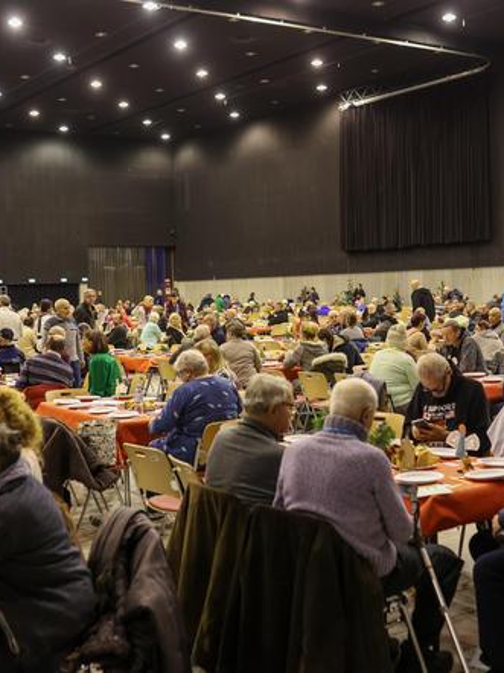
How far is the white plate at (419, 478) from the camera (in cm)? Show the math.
Edges: (394, 478), (444, 476)
True span ≈ 22.5 cm
Apparent span = √((444 - 394)² + (478 - 476)²) = 50 px
Focal length ≈ 960 px
Distance from the camera = focal length · true span / apparent span = 960 · 22.5 / 50 = 432.0 cm
